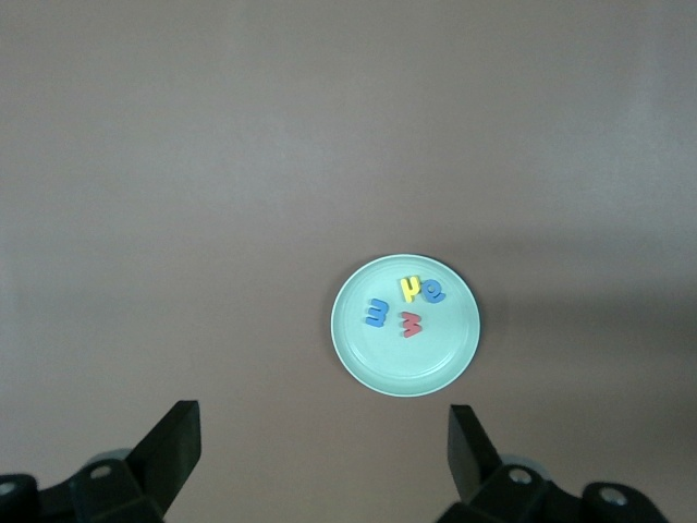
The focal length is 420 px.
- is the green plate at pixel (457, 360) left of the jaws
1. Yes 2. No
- 2
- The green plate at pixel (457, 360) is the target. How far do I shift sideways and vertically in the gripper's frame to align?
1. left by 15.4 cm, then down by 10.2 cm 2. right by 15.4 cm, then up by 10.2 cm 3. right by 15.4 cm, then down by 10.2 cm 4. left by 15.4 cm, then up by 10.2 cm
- 3
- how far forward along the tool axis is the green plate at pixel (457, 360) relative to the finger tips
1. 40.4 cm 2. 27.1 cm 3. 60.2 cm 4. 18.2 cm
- 1
